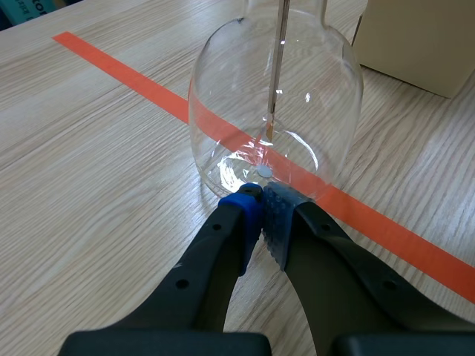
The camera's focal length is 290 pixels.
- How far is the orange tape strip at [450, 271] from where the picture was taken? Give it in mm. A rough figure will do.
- 157 mm
